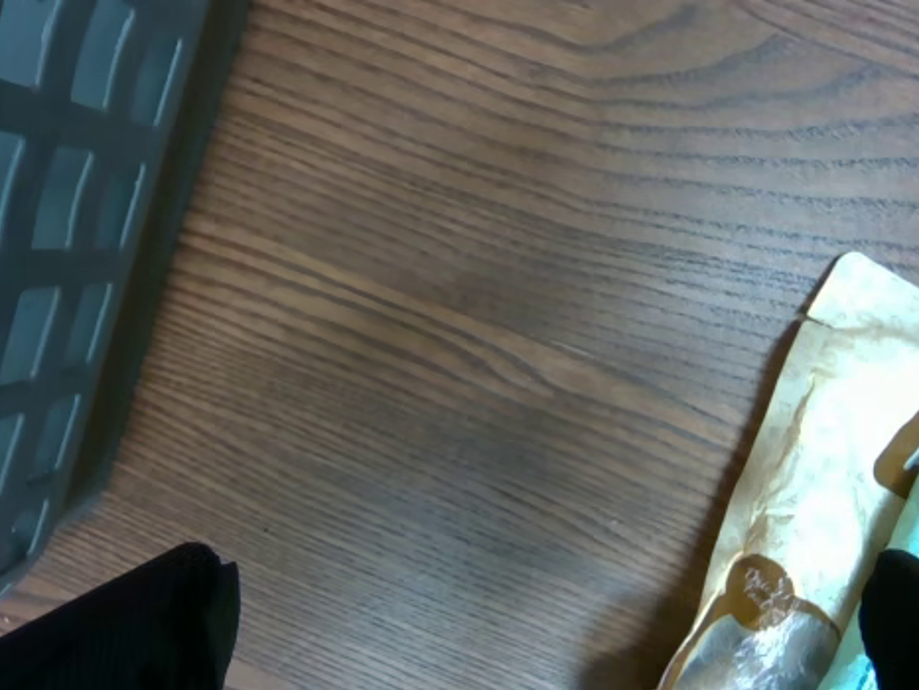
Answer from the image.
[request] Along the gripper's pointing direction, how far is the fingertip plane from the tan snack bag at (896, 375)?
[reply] Approximately 0.109 m
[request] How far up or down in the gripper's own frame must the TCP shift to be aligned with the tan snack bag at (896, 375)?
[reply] Down by 0.022 m
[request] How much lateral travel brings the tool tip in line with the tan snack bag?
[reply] Right by 0.116 m
